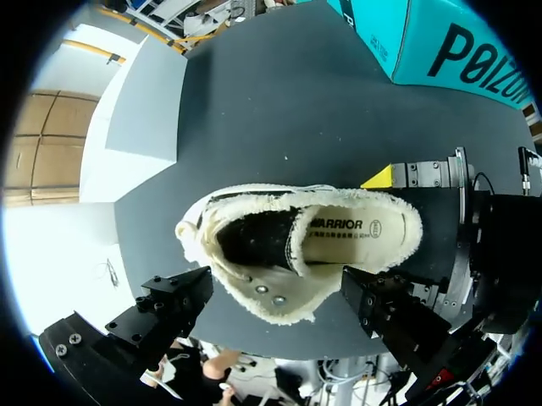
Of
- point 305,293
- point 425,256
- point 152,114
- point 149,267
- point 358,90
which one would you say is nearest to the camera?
point 305,293

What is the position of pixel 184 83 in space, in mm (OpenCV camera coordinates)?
(-198, -268, 276)

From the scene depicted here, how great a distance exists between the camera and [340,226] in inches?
6.48

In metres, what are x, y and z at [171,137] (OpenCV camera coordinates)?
(-0.185, -0.125, 0.259)

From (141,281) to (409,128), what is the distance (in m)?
0.632

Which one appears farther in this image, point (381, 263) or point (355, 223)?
point (355, 223)

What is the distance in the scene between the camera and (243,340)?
9.28 inches

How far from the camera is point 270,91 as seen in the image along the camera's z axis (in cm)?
21.0

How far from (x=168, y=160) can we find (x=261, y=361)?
1586mm

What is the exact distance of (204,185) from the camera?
248 mm

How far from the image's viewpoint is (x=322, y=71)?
0.184 metres

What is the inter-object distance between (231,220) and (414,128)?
0.224 meters

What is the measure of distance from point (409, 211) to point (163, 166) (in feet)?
1.170

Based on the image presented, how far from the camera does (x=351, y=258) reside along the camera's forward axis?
0.517ft

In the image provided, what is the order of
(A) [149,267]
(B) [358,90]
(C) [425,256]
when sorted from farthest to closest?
(A) [149,267]
(B) [358,90]
(C) [425,256]

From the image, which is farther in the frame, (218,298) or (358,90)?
(218,298)

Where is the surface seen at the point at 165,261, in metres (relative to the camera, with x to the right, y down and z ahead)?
(-0.219, 0.106, 0.294)

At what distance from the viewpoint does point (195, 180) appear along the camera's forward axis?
25.5 centimetres

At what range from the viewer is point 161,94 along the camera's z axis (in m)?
0.226

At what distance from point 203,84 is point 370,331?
393 mm

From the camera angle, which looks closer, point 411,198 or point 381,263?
point 381,263

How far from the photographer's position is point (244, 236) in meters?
0.160

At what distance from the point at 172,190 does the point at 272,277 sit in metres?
0.240
